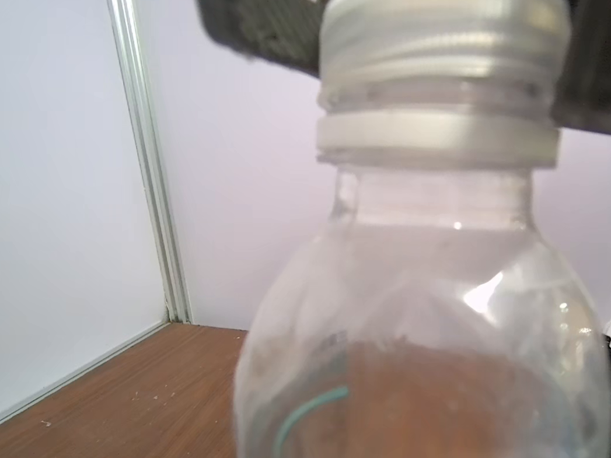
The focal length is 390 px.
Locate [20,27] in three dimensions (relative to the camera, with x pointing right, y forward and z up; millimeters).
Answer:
(-355, 633, 237)

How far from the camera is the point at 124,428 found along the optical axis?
0.537m

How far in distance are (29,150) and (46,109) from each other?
60 mm

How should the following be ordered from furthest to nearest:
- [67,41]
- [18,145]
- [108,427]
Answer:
[67,41]
[18,145]
[108,427]

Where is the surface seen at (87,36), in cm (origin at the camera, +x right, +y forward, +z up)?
(-31.2, 71.0, 26.2)

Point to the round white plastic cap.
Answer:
(445, 8)

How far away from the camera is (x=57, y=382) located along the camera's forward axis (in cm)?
66.7

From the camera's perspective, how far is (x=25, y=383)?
0.632 m

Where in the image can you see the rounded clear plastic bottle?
[423, 390]

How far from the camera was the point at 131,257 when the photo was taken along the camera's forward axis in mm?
780

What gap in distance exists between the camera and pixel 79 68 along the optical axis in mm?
702

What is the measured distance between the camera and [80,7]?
70.1cm

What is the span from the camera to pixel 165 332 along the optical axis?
81.8 centimetres

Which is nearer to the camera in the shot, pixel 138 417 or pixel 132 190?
pixel 138 417

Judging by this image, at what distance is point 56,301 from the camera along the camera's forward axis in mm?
667

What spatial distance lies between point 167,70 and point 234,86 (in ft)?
0.393

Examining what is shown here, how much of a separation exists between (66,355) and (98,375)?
54 millimetres

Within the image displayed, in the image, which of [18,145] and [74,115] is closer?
[18,145]

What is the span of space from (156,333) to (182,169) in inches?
11.73
